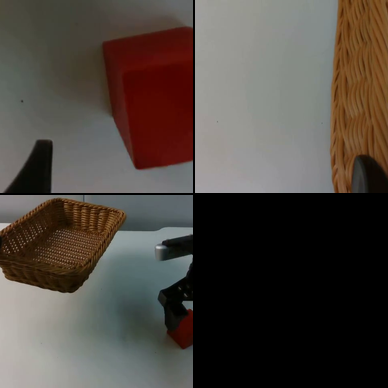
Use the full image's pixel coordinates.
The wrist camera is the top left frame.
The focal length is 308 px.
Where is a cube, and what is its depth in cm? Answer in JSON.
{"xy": [165, 97], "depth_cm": 13.8}
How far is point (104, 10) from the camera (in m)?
0.18
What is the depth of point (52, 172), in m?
0.21
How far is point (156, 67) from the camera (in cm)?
13.6
